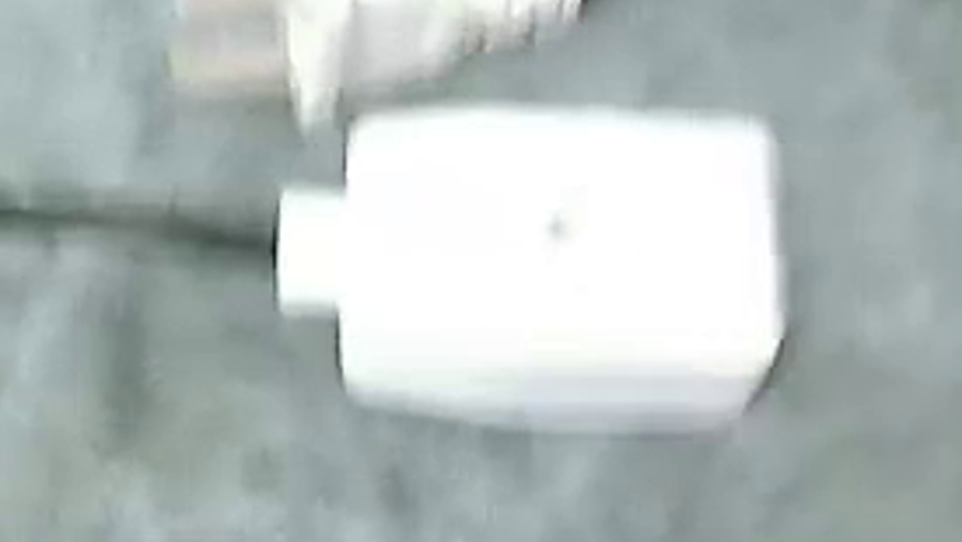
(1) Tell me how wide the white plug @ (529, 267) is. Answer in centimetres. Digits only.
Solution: 3.7
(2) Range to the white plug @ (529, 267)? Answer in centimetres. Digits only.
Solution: 17.2
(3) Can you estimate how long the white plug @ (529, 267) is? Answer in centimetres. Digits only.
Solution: 5.6
